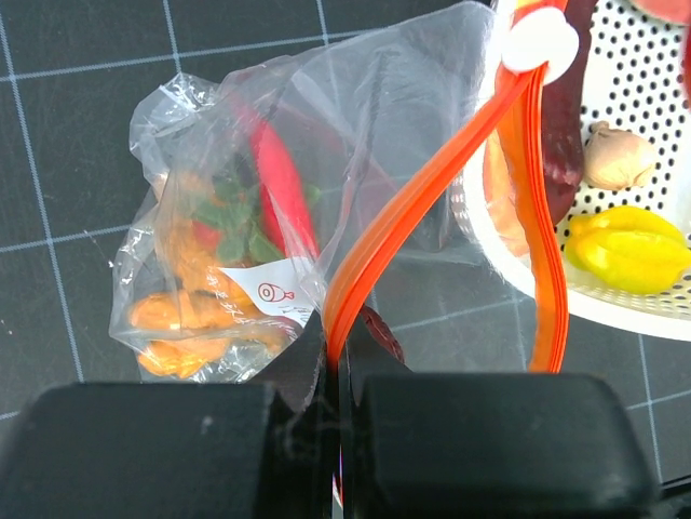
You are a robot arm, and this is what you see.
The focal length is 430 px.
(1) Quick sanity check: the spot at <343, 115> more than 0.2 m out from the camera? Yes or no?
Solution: yes
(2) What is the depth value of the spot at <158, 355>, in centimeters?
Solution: Somewhere near 26.5 cm.
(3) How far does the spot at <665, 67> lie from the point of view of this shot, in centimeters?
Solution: The camera is 33.1 cm from the spot at <665, 67>.
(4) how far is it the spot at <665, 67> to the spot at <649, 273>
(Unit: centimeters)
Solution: Roughly 17.3 cm in a straight line.
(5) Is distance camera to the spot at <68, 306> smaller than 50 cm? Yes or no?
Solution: yes
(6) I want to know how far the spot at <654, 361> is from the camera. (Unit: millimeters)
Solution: About 345 mm from the camera.
